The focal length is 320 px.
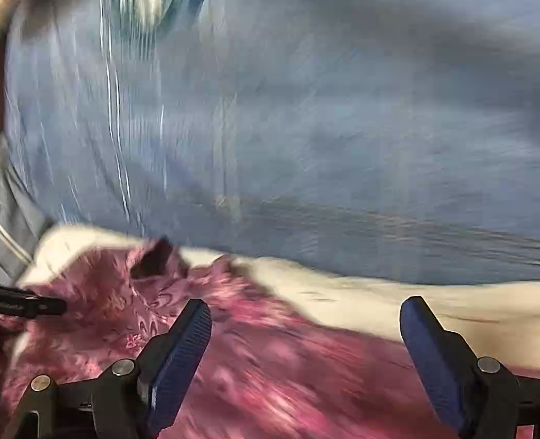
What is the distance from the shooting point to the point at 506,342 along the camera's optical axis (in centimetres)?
17.4

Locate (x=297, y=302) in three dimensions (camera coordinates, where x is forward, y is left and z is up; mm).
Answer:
(285, -25, -75)

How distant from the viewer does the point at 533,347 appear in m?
0.16

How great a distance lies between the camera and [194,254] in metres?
0.37

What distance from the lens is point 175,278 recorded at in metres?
0.33

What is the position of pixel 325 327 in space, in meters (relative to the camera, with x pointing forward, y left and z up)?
(0.252, -0.044, -0.090)

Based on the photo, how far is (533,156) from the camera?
0.15 metres

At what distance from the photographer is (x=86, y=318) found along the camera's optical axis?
298 millimetres

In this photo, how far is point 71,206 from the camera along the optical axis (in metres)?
0.50

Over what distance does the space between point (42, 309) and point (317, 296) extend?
277 mm

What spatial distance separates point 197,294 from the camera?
309mm

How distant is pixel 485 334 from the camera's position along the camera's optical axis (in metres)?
0.19

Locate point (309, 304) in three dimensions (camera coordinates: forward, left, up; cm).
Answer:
(28.1, -3.5, -7.7)
